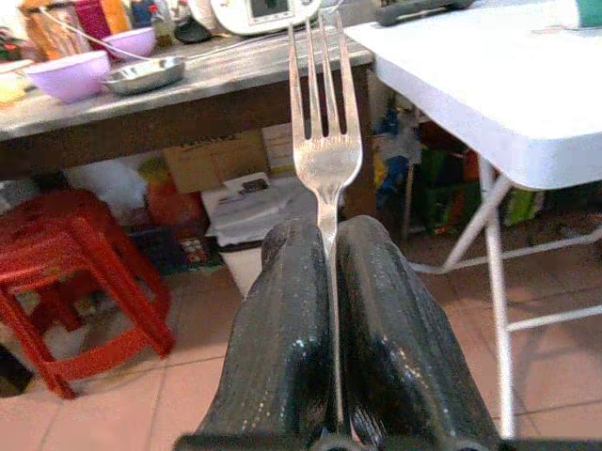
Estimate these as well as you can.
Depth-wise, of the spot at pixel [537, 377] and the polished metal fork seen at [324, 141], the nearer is the polished metal fork seen at [324, 141].
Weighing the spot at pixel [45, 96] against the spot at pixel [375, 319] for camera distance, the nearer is the spot at pixel [375, 319].
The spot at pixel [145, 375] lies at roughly 1037 millimetres from the camera.
